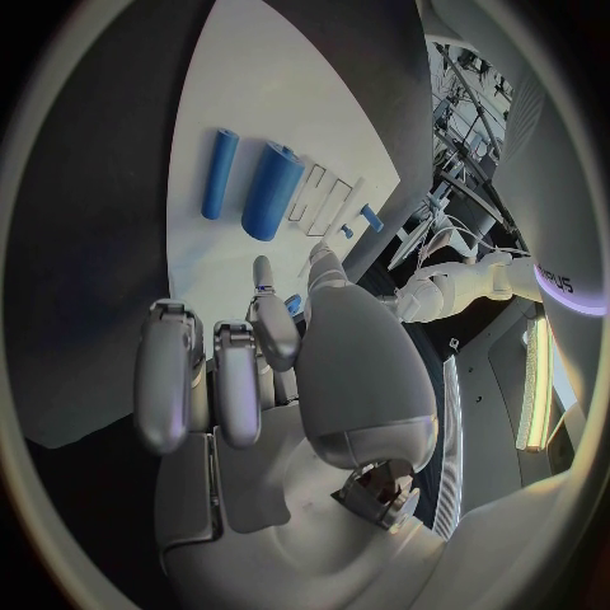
Input: What distance separates the spot at pixel 413,200 from the camera? Report lengths in meters.
Output: 0.466
Input: How much farther off is the spot at pixel 360,201 than the spot at pixel 234,235? Report lengths in meters.
Output: 0.092
Input: What depth does the camera see the spot at pixel 445,400 at? Report lengths in meters.
Output: 1.807
Input: How far back from the lens is the spot at pixel 301,184? Report lengths in meters.
Output: 0.147
Input: Estimate the camera's range to the spot at pixel 174,179. Report lengths in meters.
Output: 0.082
Input: Looking at this photo, what's the depth of the spot at pixel 179,229? Report lengths in meters.
Output: 0.109
